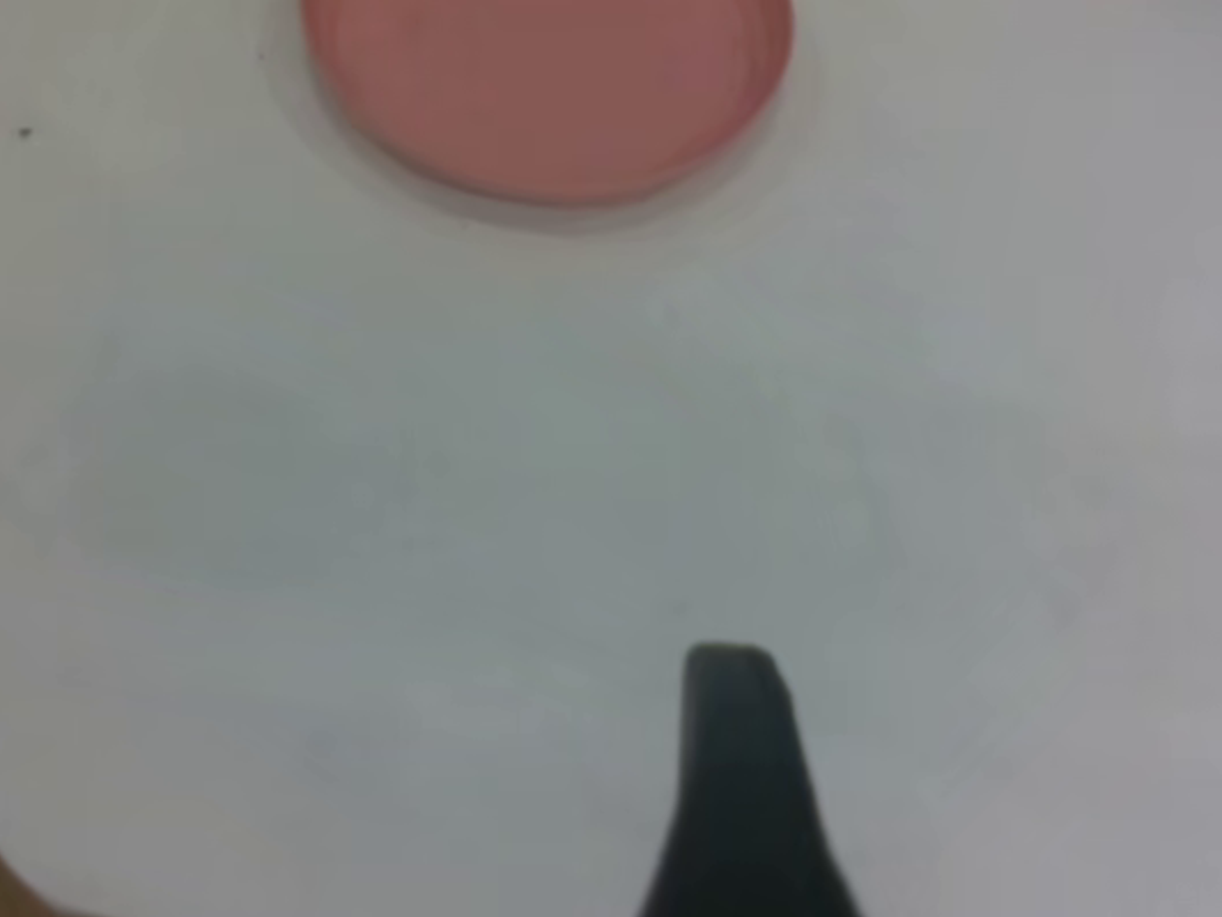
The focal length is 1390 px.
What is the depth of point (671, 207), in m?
0.543
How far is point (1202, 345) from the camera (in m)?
0.522
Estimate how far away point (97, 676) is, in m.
0.434
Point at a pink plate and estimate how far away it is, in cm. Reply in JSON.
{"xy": [547, 12], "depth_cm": 58.4}
